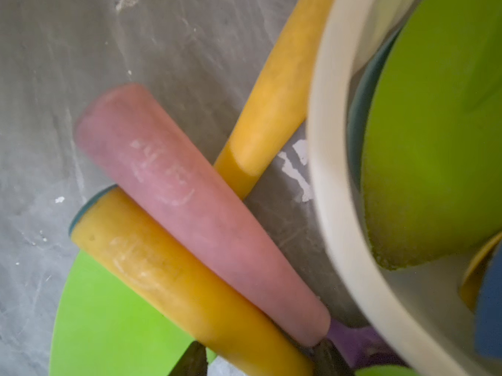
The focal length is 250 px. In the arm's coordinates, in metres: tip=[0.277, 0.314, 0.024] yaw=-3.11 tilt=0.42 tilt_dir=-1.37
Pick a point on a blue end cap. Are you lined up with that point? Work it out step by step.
Blue end cap: pixel (90, 208)
Spot straight below the gripper: (254, 353)
Offset right in the picture ≈ -0.045 m
Offset up in the picture ≈ 0.052 m
Picture right, in the arm's axes = (cos(yaw), sin(yaw)) = (cos(-3.11), sin(-3.11)) = (-1.000, -0.032)
Picture up, in the arm's axes = (-sin(yaw), cos(yaw)) = (0.032, -1.000)
Move = offset right × picture right + offset up × picture up = -0.045 × (-1.000, -0.032) + 0.052 × (0.032, -1.000) = (0.047, -0.051) m
Target = tip + move = (0.277, 0.314) + (0.047, -0.051) = (0.324, 0.263) m
Length of the move = √(0.047² + (-0.051)²) = 0.069 m
Lined up (within 0.02 m)? 0.069 ≥ 0.02, so no
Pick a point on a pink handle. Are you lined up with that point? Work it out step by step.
Pink handle: pixel (193, 202)
Spot straight below the gripper: (254, 353)
Offset right in the picture ≈ -0.015 m
Offset up in the picture ≈ 0.055 m
Picture right, in the arm's axes = (cos(yaw), sin(yaw)) = (cos(-3.11), sin(-3.11)) = (-1.000, -0.032)
Picture up, in the arm's axes = (-sin(yaw), cos(yaw)) = (0.032, -1.000)
Move = offset right × picture right + offset up × picture up = -0.015 × (-1.000, -0.032) + 0.055 × (0.032, -1.000) = (0.017, -0.055) m
Target = tip + move = (0.277, 0.314) + (0.017, -0.055) = (0.294, 0.259) m
Length of the move = √(0.017² + (-0.055)²) = 0.058 m
Lined up (within 0.02 m)? 0.058 ≥ 0.02, so no
